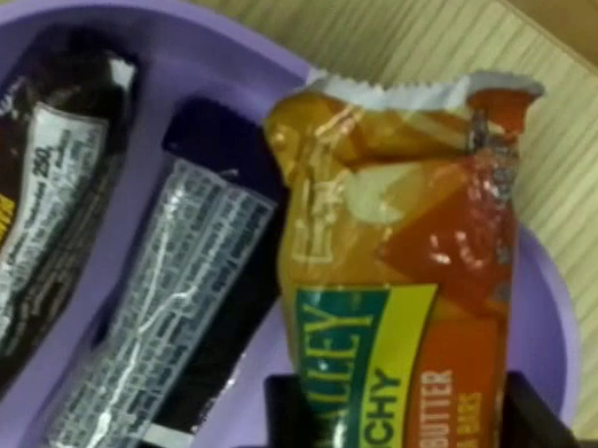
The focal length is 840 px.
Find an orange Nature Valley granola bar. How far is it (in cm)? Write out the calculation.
Location: (398, 156)
Opposite edges: (286, 322), (505, 345)
Span in the image = √((505 − 286)² + (345 − 322)²) = 220 px
True span ≈ 3.9 cm
Distance from the camera = focal length × true span / span in the image = 840 × 3.9 / 220 = 14.9 cm
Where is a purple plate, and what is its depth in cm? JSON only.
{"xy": [204, 59], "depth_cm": 19.8}
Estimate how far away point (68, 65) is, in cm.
18.2
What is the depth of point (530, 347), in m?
0.213
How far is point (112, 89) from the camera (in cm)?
18.3
